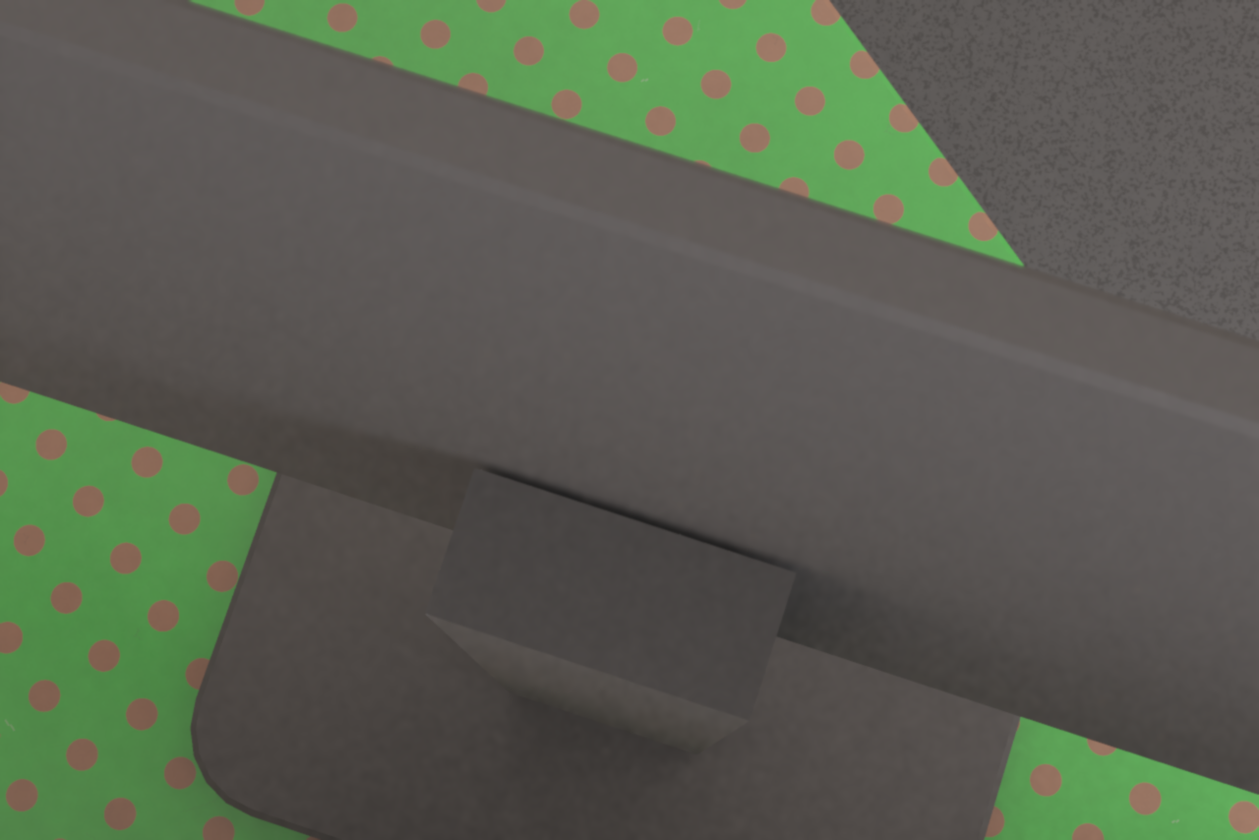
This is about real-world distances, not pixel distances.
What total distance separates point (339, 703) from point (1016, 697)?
9.15 inches

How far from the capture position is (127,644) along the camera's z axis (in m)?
0.646

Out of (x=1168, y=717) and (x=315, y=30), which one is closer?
(x=1168, y=717)

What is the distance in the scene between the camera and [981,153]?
1.403m

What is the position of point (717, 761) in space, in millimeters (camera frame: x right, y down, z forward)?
(24, 95, 631)

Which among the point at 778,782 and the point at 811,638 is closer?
the point at 811,638

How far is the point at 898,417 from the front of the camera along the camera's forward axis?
229 millimetres

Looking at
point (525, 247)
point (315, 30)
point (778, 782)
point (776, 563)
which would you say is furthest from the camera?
point (315, 30)

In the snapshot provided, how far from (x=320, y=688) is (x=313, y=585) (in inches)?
1.13

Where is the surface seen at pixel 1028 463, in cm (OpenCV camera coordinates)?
(4.0, 0.4, 23.1)

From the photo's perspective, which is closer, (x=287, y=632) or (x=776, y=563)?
(x=776, y=563)

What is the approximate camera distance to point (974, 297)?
19.1 centimetres

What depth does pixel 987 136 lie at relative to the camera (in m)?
1.405

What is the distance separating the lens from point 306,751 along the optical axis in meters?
0.631

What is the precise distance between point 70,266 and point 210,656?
0.340m

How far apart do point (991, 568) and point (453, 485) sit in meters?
0.141

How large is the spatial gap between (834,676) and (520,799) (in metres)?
0.093

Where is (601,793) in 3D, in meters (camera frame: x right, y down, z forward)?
(-0.008, 0.103, 0.630)

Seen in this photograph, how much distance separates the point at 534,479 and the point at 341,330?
3.53 inches

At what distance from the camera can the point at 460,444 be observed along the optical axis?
0.360 m

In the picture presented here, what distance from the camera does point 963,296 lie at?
0.191 m

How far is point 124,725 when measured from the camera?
2.107 ft

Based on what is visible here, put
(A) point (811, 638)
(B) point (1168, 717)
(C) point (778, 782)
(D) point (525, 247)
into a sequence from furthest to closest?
1. (C) point (778, 782)
2. (A) point (811, 638)
3. (B) point (1168, 717)
4. (D) point (525, 247)
